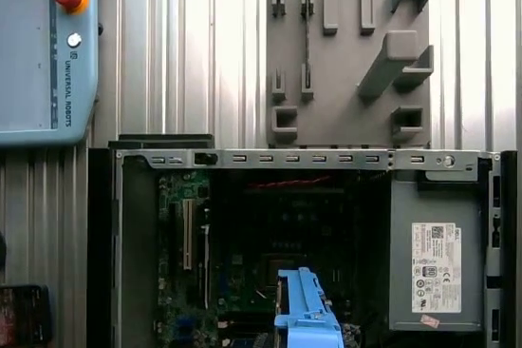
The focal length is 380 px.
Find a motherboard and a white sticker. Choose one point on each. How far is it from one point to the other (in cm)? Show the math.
Motherboard: pixel (255, 274), depth ≈ 46.6 cm
White sticker: pixel (435, 256), depth ≈ 32.3 cm
Offset across the image ≈ 17.0 cm
Depth offset = 46.6 − 32.3 = 14.3 cm
Distance = √(offset across the image² + depth offset²) = √(17.0² + 14.3²) = 22.2 cm
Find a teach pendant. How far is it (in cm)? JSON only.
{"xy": [36, 55], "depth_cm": 45.6}
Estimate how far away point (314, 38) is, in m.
0.472
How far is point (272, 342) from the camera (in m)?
0.146
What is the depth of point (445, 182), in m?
0.312
